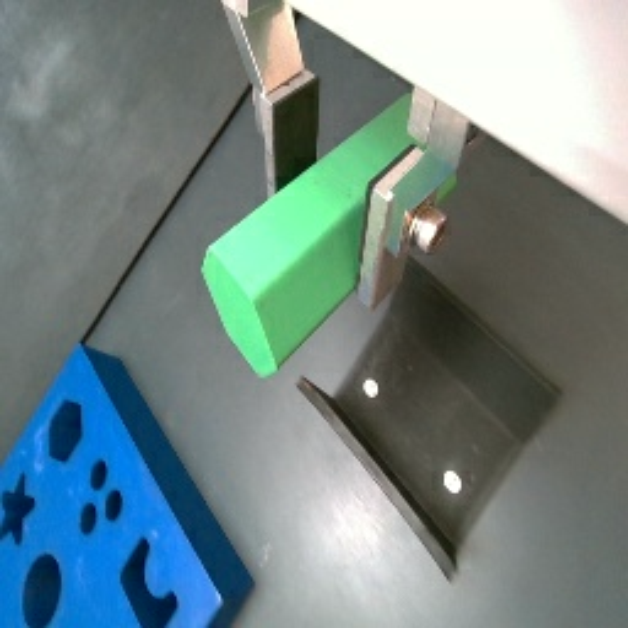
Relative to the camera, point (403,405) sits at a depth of 28.9 cm.
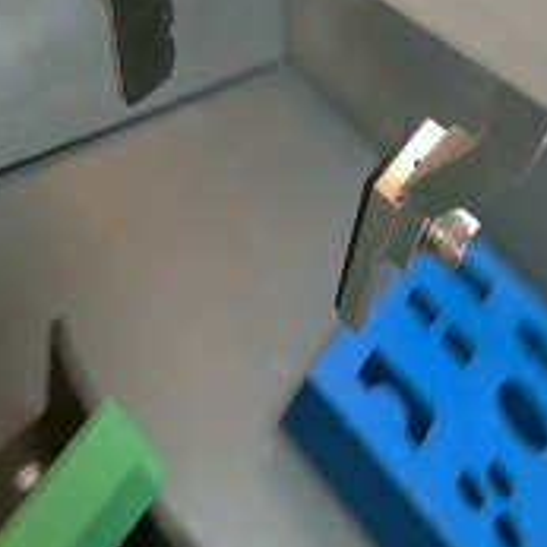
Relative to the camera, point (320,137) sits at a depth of 55.1 cm.
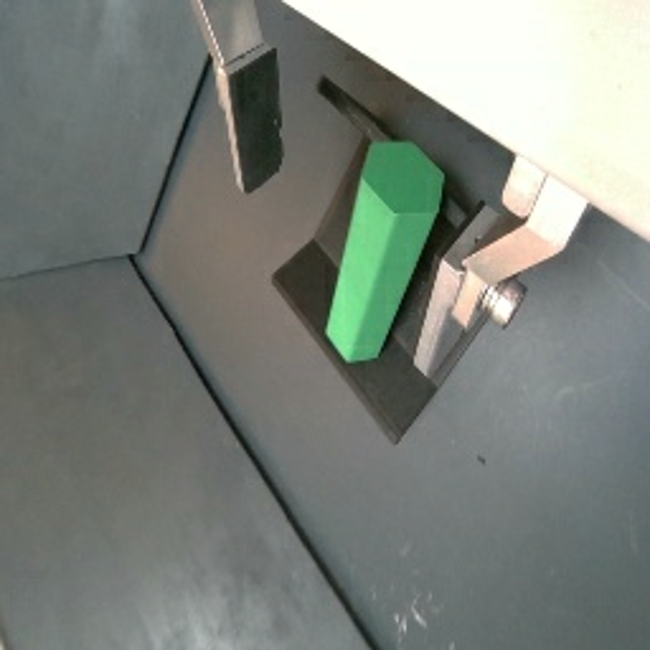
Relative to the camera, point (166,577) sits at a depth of 30.8 cm.
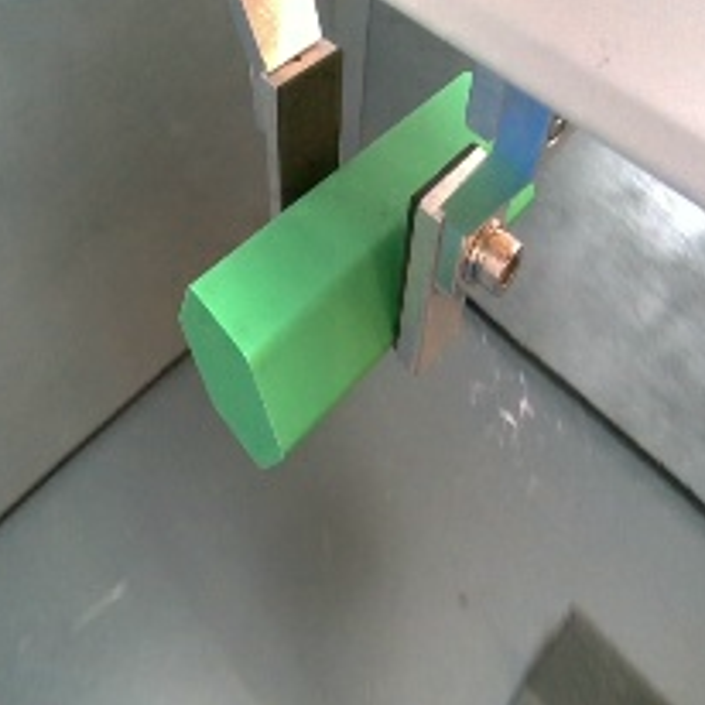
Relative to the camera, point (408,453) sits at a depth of 33.8 cm.
